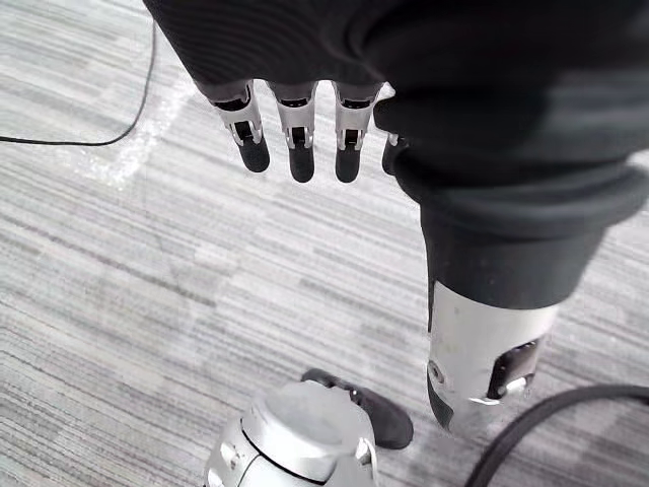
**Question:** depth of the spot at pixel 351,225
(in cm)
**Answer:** 60.9 centimeters

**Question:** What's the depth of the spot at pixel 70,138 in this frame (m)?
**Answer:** 0.639 meters

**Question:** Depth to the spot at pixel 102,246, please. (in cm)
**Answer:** 56.3 centimeters

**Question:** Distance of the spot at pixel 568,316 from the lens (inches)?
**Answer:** 22.1 inches

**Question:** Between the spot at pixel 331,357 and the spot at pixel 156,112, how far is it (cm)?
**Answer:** 65.0 centimeters

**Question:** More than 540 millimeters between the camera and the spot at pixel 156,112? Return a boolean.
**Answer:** True

